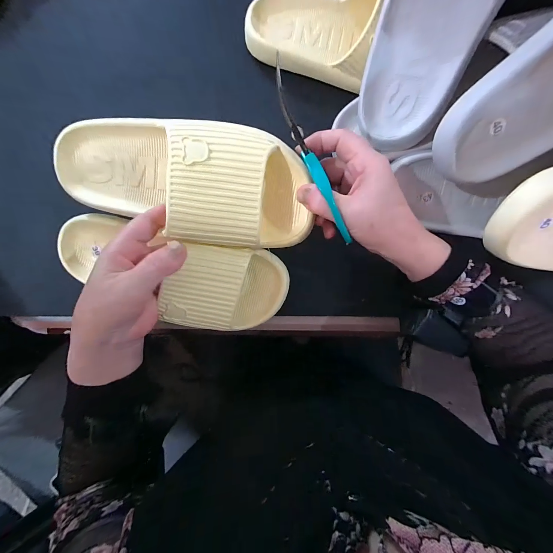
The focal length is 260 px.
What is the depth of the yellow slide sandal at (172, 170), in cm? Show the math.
Opposite edges: (53, 153), (309, 181)
Physical size ≈ 23.4 cm
Apparent size = sqrt((309 - 53)^2 + (181 - 153)^2) = 258 px
Depth = focal length * physical size / apparent size = 260 * 23.4 / 258 = 23.6 cm
